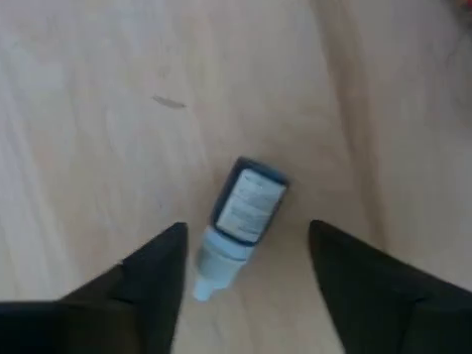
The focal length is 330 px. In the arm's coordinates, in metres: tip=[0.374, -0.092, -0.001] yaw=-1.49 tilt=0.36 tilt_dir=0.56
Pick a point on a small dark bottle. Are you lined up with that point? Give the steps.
Small dark bottle: pixel (243, 209)
Where the gripper would land: (246, 232)
Error right in the image ≈ 0.001 m
Error up in the image ≈ 0.010 m
Image right, in the arm's axes = (cos(yaw), sin(yaw)) = (cos(-1.49), sin(-1.49)) = (0.081, -0.997)
Image up, in the arm's axes = (-sin(yaw), cos(yaw)) = (0.997, 0.081)
Move = error right × image right + error up × image up = 0.001 × (0.081, -0.997) + 0.010 × (0.997, 0.081) = (0.010, 0.000) m
Goal = tip + move = (0.374, -0.092) + (0.010, 0.000) = (0.384, -0.092) m
Distance to move = √(0.010² + 0.000²) = 0.010 m
Lined up (within 0.02 m)? 0.010 < 0.02, so yes
